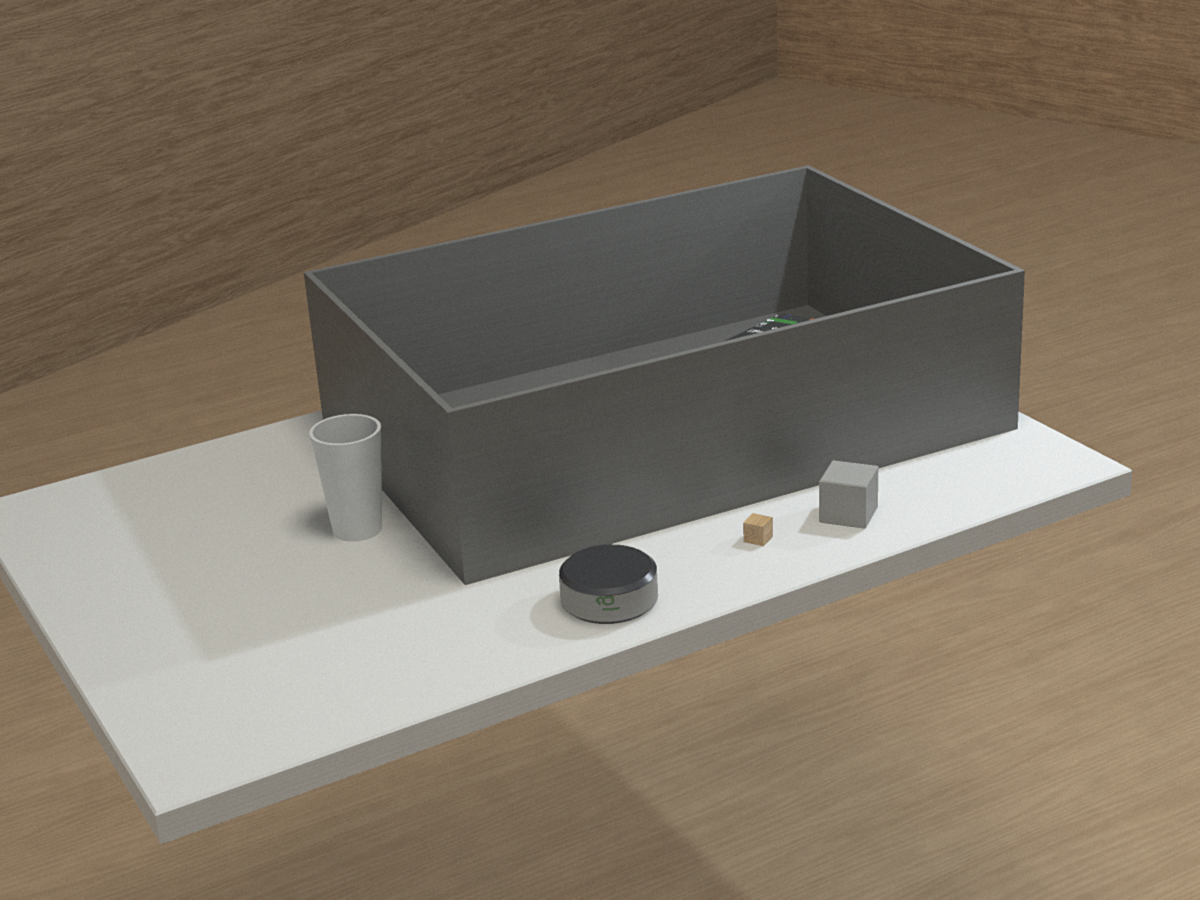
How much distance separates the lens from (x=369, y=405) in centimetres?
186.2

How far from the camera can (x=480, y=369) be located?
209.6 cm

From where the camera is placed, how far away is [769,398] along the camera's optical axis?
5.857ft

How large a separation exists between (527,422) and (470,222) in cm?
347.0

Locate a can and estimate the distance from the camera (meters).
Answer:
[608,584], 1.634 meters

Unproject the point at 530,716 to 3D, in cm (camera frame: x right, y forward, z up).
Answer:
(-10.8, 299.2, -41.3)

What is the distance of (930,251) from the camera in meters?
1.992

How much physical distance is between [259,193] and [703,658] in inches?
81.50

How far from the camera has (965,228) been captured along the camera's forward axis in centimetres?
484.1

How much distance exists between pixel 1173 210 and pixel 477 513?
3.603 m

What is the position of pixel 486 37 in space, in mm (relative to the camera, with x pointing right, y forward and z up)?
(-302, 5125, 1096)

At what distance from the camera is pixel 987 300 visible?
1.855 metres

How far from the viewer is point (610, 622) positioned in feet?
5.376

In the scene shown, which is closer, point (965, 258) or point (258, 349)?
point (965, 258)

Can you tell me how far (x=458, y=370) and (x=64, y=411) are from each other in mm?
2279

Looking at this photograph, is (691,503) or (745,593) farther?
(691,503)

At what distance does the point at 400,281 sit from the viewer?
2014 mm

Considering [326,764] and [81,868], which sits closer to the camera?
[326,764]

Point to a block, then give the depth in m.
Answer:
[758, 529], 1.744 m
